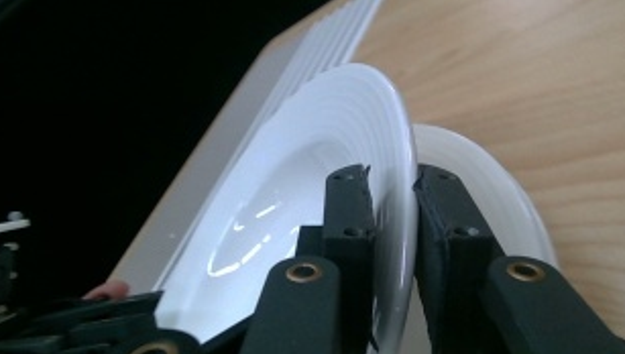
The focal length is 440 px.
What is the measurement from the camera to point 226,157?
532 millimetres

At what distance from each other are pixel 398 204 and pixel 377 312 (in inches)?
0.87

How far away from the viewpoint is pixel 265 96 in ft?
1.872

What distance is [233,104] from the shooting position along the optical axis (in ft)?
2.216

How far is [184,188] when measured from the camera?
59.0cm

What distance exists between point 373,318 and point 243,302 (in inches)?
5.52

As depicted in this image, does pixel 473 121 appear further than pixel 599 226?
Yes

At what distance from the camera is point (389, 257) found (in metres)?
0.087

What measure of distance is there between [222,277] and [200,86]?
3.610 feet

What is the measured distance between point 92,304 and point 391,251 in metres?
0.236

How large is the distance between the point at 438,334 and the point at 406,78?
0.270m

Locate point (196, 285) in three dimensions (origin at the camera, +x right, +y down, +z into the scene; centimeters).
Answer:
(-6.0, 5.7, 24.0)

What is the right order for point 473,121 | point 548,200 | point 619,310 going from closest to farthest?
point 619,310 < point 548,200 < point 473,121

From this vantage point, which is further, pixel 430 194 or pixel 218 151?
pixel 218 151

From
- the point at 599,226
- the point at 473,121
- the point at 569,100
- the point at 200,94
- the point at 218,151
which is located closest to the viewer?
the point at 599,226

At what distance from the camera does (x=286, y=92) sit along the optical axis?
520 millimetres

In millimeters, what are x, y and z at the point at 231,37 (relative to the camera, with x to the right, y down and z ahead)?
(-230, -399, 1290)

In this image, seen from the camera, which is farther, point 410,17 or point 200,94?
point 200,94

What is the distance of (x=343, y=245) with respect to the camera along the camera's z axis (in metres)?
0.076

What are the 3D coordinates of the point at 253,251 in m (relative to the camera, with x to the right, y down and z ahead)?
(-0.029, 0.037, 0.224)

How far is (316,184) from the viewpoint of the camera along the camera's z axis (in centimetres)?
19.5

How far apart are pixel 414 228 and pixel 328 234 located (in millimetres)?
19

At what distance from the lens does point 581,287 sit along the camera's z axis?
0.464 feet
